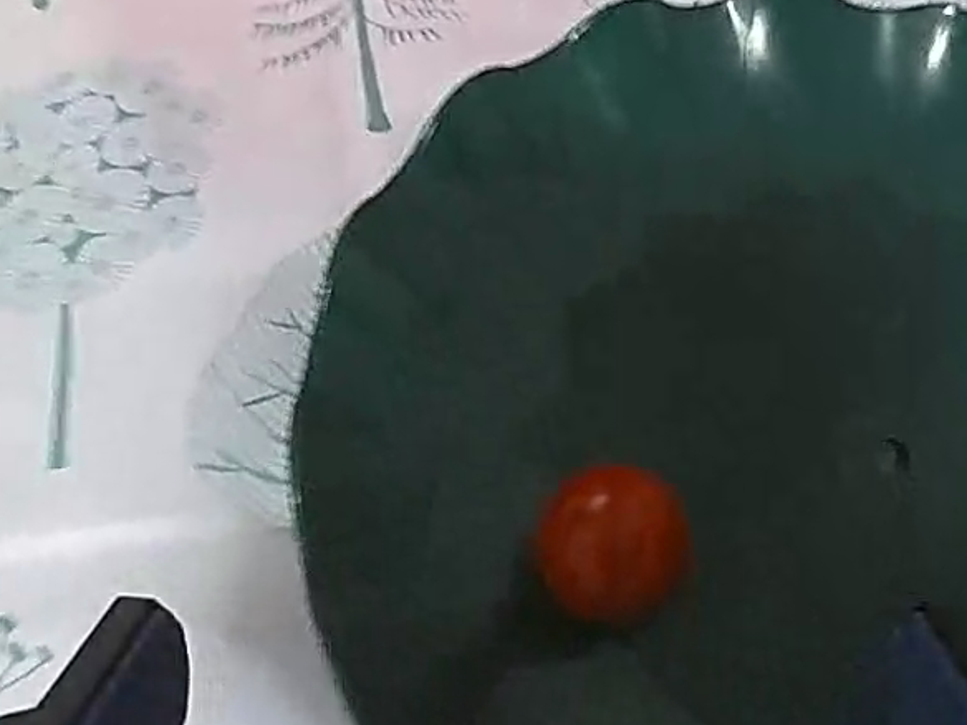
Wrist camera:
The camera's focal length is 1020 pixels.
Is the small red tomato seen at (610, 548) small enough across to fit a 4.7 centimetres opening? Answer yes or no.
Yes
